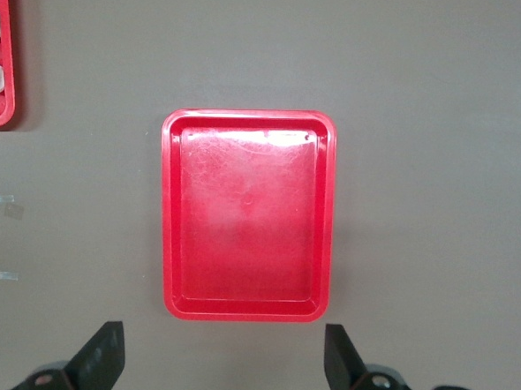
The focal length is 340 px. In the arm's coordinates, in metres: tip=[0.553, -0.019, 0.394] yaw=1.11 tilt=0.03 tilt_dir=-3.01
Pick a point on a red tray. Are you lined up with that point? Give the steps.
Red tray: pixel (246, 214)
Where the gripper would land: (246, 222)
Offset right in the picture ≈ 0.001 m
Offset up in the picture ≈ 0.012 m
Picture right, in the arm's axes = (cos(yaw), sin(yaw)) = (cos(1.11), sin(1.11)) = (0.445, 0.896)
Picture up, in the arm's axes = (-sin(yaw), cos(yaw)) = (-0.896, 0.445)
Move = offset right * picture right + offset up * picture up = 0.001 * (0.445, 0.896) + 0.012 * (-0.896, 0.445) = (-0.010, 0.006) m
Goal = tip + move = (0.553, -0.019) + (-0.010, 0.006) = (0.543, -0.013) m
Length of the move = sqrt((-0.010)^2 + 0.006^2) = 0.012 m
Lined up (within 0.02 m)? 0.012 < 0.02, so yes
